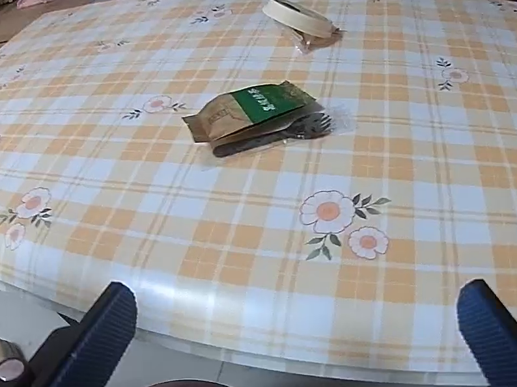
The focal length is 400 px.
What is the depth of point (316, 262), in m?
0.258
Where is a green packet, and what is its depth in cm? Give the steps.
Location: (252, 110)
Endpoints: (189, 128), (309, 95)
Size in the image = sqrt((309 - 189)^2 + (128 - 95)^2) = 124 px
Physical size ≈ 11.2 cm
Distance = focal length * physical size / size in the image = 400 * 11.2 / 124 = 36.1 cm
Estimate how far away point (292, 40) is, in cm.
45.5
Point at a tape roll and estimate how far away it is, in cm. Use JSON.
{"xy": [296, 17], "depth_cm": 42.5}
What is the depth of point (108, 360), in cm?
8.8
